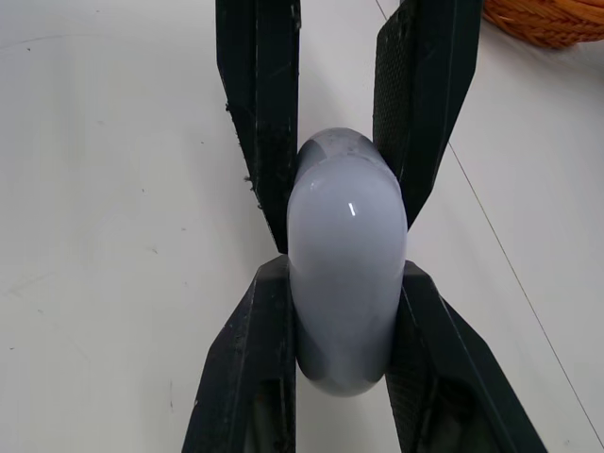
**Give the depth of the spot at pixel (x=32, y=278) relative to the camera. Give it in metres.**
0.153 m

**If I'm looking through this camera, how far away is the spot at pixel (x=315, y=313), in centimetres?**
6.6 cm

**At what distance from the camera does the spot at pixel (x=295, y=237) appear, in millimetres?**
66 mm

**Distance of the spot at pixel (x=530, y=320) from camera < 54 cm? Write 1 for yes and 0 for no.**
1

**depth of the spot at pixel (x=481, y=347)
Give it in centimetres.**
6.1 cm

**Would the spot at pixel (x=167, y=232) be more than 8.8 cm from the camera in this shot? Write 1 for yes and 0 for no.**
1

